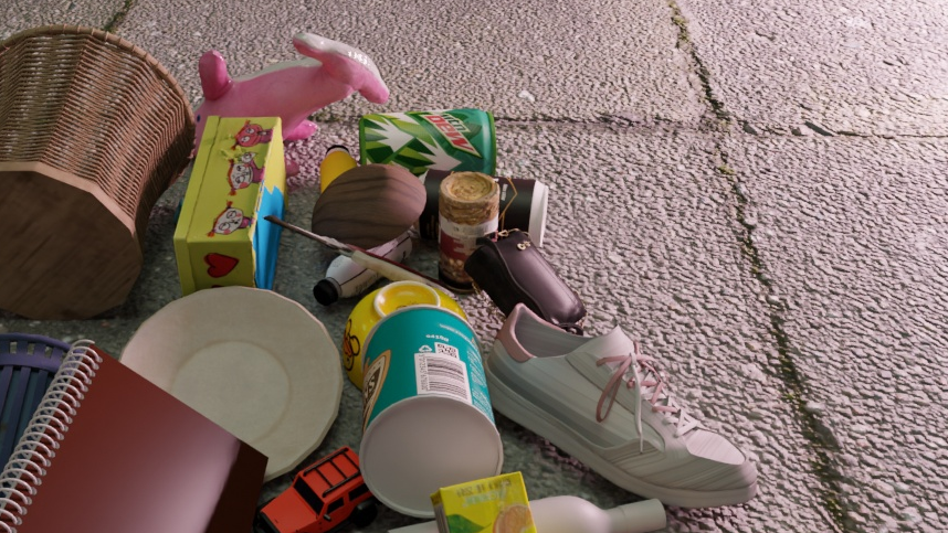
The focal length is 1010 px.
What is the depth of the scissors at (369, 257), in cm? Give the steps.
Opposite edges: (265, 217), (446, 293)
Physical size across the line of sight: about 18.0 cm
Size in the image = sqrt((446 - 265)^2 + (293 - 217)^2) = 196 px
Distance from the camera = focal length * physical size / size in the image = 1010 * 18.0 / 196 = 92.8 cm
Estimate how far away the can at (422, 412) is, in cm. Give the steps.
Opposite edges: (430, 305), (430, 518)
Physical size across the line of sight: about 16.1 cm
Size in the image = 518 - 305 = 213 px
Distance from the camera = focal length * physical size / size in the image = 1010 * 16.1 / 213 = 76.3 cm
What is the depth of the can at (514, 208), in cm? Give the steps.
Opposite edges: (424, 206), (547, 214)
Physical size across the line of sight: about 12.3 cm
Size in the image = sqrt((547 - 424)^2 + (214 - 206)^2) = 123 px
Distance from the camera = focal length * physical size / size in the image = 1010 * 12.3 / 123 = 101.0 cm
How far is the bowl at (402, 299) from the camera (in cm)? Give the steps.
Opposite edges: (345, 372), (454, 299)
Physical size across the line of sight: about 11.5 cm
Size in the image = sqrt((454 - 345)^2 + (372 - 299)^2) = 131 px
Distance from the camera = focal length * physical size / size in the image = 1010 * 11.5 / 131 = 88.7 cm
